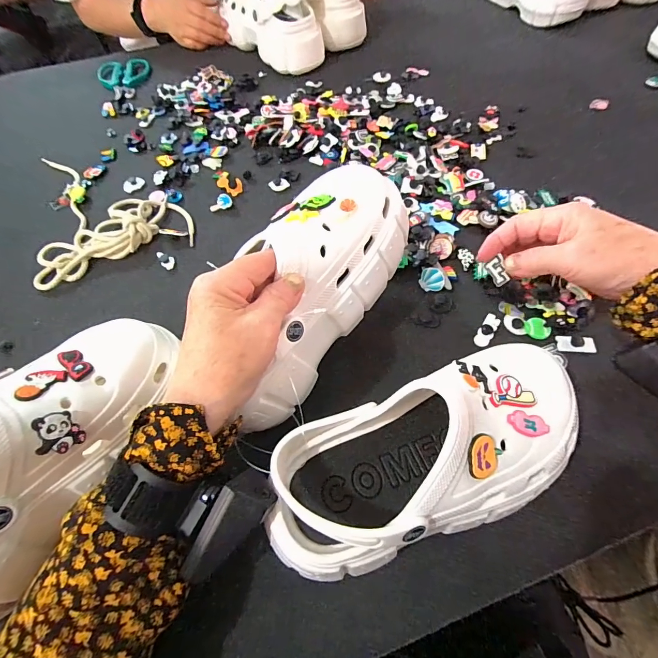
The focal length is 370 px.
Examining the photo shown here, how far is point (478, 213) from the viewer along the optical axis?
0.440 m

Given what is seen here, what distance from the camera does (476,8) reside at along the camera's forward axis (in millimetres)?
748

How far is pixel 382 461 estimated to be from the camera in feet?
0.856

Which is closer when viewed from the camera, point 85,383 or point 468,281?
point 85,383

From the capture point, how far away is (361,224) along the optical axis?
0.291m

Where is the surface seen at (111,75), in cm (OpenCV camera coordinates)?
(-39.1, -45.6, 66.0)

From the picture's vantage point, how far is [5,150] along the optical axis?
23.87 inches

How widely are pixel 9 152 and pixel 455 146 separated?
2.346 ft

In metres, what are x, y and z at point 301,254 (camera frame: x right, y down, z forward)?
(-0.020, -0.053, 0.260)

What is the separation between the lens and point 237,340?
0.213 m

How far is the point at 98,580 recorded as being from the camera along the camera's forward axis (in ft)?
0.657

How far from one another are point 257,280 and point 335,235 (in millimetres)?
74

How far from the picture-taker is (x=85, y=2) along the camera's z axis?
0.759 m

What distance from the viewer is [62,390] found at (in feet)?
0.862

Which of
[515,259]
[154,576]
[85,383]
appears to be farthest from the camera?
[515,259]

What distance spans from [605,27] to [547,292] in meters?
0.681

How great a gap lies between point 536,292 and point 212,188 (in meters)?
0.427

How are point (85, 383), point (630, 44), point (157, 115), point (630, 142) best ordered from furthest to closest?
point (630, 44) > point (157, 115) > point (630, 142) > point (85, 383)

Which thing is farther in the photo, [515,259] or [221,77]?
[221,77]

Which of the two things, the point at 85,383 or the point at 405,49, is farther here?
the point at 405,49

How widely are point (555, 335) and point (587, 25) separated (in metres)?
0.715

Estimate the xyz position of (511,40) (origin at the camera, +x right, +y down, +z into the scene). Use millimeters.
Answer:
(336, -533, 677)

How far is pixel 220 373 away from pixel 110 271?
320 mm
